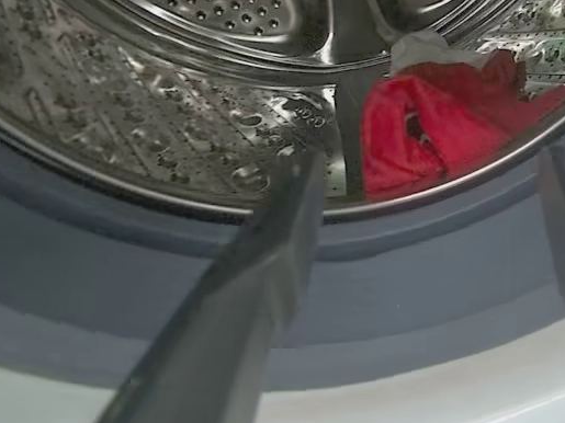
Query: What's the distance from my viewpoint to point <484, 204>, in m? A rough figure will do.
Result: approx. 0.26 m
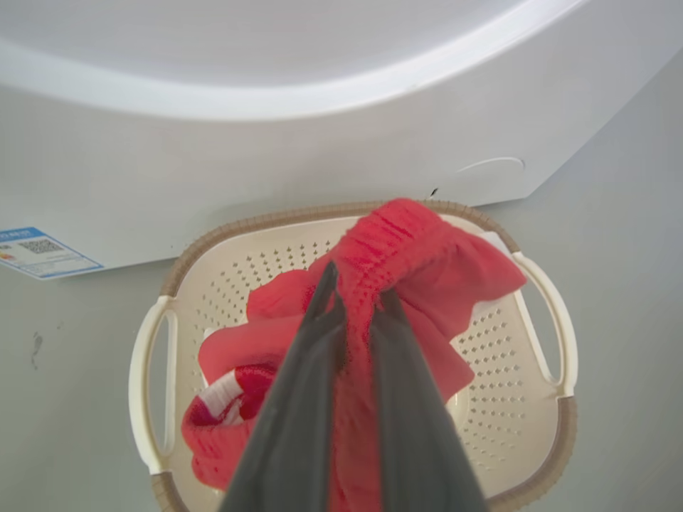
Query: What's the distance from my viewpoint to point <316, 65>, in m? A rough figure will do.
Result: approx. 0.23 m
